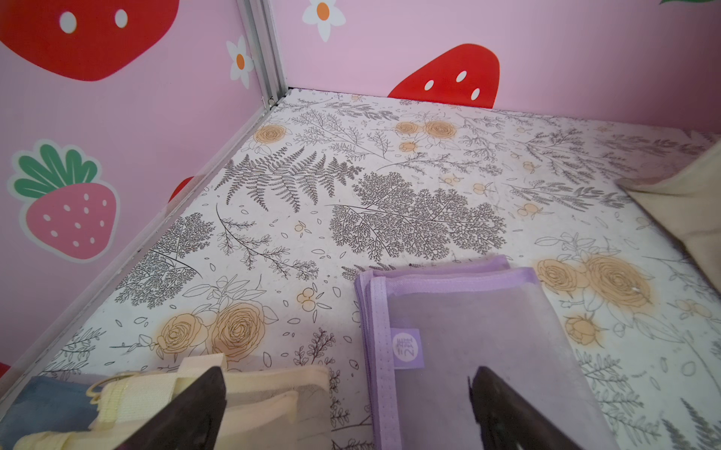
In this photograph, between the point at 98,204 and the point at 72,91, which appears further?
the point at 98,204

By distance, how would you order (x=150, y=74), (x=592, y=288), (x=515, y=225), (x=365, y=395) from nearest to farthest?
(x=365, y=395) → (x=592, y=288) → (x=515, y=225) → (x=150, y=74)

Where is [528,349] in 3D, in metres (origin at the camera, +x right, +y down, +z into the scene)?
(0.112, 0.069, 0.159)

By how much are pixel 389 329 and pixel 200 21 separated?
411 millimetres

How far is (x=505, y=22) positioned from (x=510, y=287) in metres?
0.293

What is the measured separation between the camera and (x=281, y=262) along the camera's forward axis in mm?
210

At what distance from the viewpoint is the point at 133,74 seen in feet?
0.889

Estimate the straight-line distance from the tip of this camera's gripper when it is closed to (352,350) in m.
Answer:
0.073

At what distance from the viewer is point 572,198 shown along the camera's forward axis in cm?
23.4

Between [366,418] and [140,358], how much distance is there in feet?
0.510

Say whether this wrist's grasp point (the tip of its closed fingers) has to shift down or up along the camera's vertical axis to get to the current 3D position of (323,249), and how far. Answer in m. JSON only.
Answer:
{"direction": "up", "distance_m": 0.037}

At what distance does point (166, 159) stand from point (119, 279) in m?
0.161

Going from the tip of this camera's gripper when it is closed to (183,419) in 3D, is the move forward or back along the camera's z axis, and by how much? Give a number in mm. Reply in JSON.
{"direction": "back", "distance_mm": 25}

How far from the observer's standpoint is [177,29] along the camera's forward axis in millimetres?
302

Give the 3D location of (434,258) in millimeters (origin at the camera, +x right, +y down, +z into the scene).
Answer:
(66, 19, 204)

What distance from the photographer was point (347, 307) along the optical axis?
0.183 metres

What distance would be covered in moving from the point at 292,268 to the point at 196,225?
0.112 metres

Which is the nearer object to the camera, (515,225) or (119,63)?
(515,225)

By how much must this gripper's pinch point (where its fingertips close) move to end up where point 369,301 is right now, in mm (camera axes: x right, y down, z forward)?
(12, -7, 74)

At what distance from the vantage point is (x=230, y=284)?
0.201 meters

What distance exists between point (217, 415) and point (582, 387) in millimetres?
192

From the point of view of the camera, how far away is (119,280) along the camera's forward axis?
21.1 cm

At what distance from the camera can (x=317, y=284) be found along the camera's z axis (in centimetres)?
19.6

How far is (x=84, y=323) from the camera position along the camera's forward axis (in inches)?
7.46

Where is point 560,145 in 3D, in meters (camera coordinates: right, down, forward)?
(0.236, -0.094, 0.285)

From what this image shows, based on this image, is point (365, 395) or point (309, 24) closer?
point (365, 395)

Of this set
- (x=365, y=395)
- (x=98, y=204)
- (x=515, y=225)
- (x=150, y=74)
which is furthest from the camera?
(x=150, y=74)
